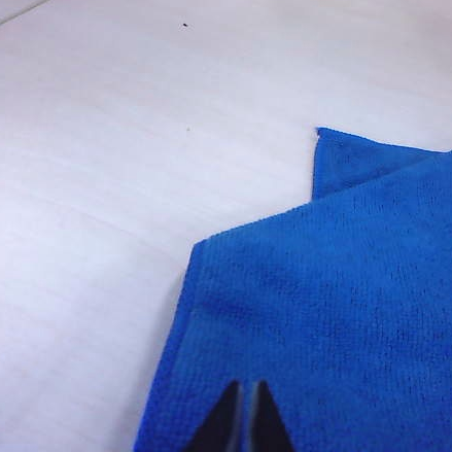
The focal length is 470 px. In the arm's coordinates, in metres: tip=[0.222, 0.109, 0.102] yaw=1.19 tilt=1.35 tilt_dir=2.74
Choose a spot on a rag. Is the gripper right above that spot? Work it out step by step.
Rag: at (400, 308)
Where the gripper would land: below the image
Error right in the image ≈ 0.059 m
Error up in the image ≈ 0.065 m
Image right, in the arm's axes = (cos(yaw), sin(yaw)) = (cos(1.19), sin(1.19)) = (0.372, 0.928)
Image up, in the arm's axes = (-sin(yaw), cos(yaw)) = (-0.928, 0.372)
Move = error right · image right + error up · image up = 0.059 · (0.372, 0.928) + 0.065 · (-0.928, 0.372) = (-0.038, 0.079) m
Target = tip + move = (0.222, 0.109) + (-0.038, 0.079) = (0.184, 0.188) m
Length of the move = √((-0.038)² + 0.079²) = 0.088 m
Lined up (within 0.02 m)? 0.088 ≥ 0.02, so no
